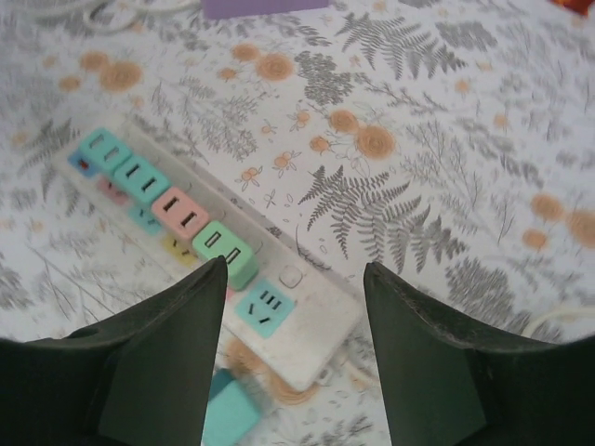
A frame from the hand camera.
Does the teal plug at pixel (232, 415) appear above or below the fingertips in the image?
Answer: Below.
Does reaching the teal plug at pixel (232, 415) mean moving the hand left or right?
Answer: Left.
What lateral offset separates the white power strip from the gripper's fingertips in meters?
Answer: Right 0.021m.
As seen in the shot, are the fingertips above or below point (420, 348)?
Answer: Above.
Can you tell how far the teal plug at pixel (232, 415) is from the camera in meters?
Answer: 0.250m.
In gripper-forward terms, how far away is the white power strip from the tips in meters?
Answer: 0.043m.
